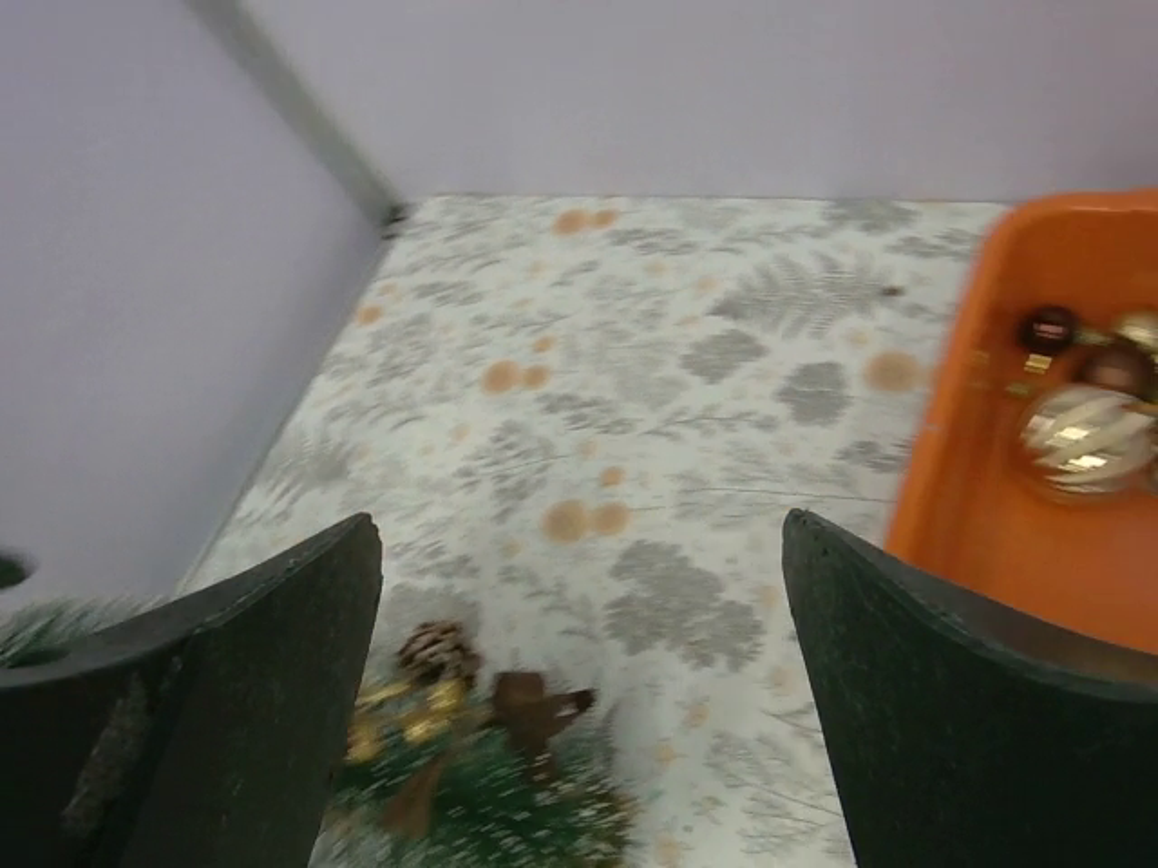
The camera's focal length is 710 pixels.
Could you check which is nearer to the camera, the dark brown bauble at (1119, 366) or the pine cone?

pine cone

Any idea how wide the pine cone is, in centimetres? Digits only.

3.5

